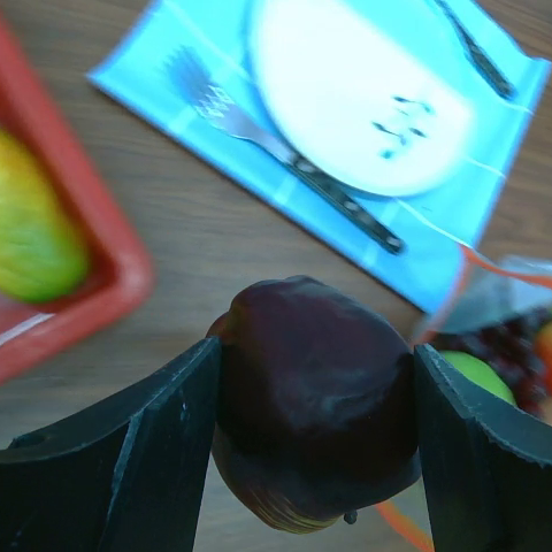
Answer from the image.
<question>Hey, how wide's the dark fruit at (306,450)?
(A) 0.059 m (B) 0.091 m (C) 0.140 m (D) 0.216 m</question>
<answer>A</answer>
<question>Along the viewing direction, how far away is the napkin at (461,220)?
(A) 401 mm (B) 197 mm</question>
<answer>A</answer>
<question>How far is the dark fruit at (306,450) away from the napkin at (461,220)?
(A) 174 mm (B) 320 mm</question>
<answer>B</answer>
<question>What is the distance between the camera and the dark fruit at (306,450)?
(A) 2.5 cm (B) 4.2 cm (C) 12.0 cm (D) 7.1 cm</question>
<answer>C</answer>
